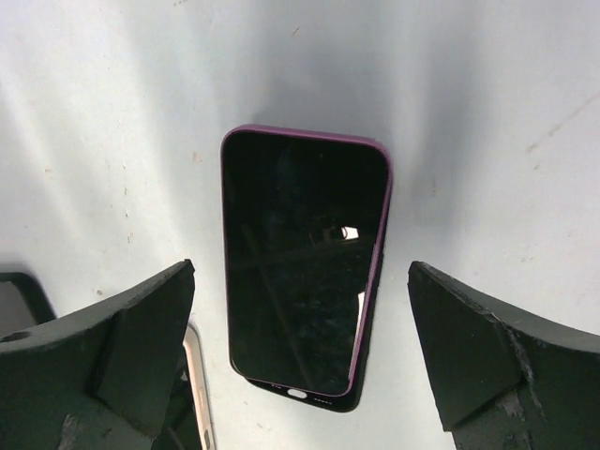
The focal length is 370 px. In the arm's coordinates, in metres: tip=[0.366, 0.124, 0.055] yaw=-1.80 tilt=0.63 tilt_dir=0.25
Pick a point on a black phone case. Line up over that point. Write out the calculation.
Black phone case: at (310, 399)
Where the gripper would land: (315, 250)
Error right in the image ≈ -0.005 m
Error up in the image ≈ -0.101 m
Image right, in the arm's axes = (cos(yaw), sin(yaw)) = (cos(-1.80), sin(-1.80)) = (-0.227, -0.974)
Image up, in the arm's axes = (-sin(yaw), cos(yaw)) = (0.974, -0.227)
Move = error right × image right + error up × image up = -0.005 × (-0.227, -0.974) + (-0.101) × (0.974, -0.227) = (-0.097, 0.028) m
Target = tip + move = (0.366, 0.124) + (-0.097, 0.028) = (0.269, 0.152) m
Length of the move = √((-0.097)² + 0.028²) = 0.101 m
Already lined up (within 0.02 m)? 0.101 ≥ 0.02, so no
